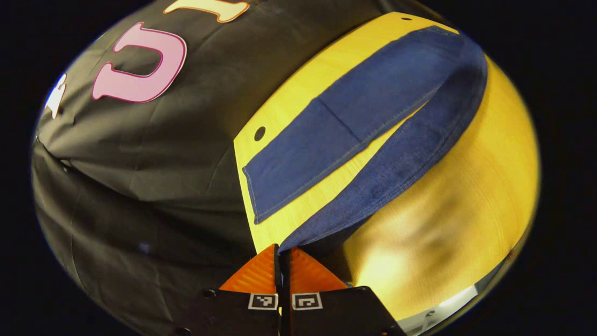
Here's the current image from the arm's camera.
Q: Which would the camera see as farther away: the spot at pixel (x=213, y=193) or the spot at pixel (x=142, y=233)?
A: The spot at pixel (x=213, y=193)
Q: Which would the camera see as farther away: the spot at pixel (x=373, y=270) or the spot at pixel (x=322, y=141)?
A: The spot at pixel (x=322, y=141)
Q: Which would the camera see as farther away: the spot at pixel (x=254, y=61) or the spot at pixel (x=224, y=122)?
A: The spot at pixel (x=224, y=122)
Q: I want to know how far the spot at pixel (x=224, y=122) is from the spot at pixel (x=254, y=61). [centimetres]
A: ~29.9 cm
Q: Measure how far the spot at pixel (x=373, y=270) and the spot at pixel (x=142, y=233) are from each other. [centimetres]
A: ~77.6 cm
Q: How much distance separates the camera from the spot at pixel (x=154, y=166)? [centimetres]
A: ~56.1 cm
